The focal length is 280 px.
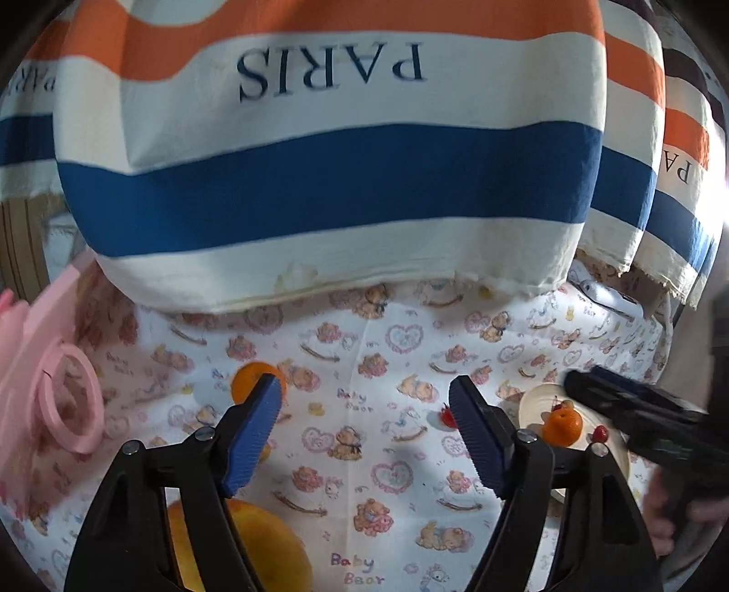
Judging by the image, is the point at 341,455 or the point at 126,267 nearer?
the point at 126,267

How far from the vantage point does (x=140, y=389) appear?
211mm

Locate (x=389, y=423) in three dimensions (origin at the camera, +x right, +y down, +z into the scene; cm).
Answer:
(2.5, 11.5, 25.1)

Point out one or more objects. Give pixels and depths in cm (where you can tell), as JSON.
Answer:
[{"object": "pink toy", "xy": [55, 401]}, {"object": "tabletop", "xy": [387, 456], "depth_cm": 21.8}, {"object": "big yellow fruit", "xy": [269, 547]}, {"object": "small orange", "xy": [248, 385]}]

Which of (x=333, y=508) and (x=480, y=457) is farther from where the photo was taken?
(x=333, y=508)

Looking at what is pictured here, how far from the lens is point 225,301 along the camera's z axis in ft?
0.544

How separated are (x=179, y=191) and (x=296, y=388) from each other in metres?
0.207

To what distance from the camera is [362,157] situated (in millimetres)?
152

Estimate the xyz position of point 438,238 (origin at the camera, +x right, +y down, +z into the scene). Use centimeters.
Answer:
(5.1, -4.4, 18.0)

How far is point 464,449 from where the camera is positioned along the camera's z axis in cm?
23.5

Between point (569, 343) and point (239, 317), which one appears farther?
point (569, 343)

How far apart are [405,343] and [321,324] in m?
0.082

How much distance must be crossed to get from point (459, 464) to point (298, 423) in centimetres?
15.4

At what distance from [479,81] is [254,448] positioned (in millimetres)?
233

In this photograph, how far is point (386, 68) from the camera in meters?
0.131

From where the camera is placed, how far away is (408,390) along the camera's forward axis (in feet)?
0.955

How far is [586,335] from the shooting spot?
0.928 feet

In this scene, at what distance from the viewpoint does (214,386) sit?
239mm
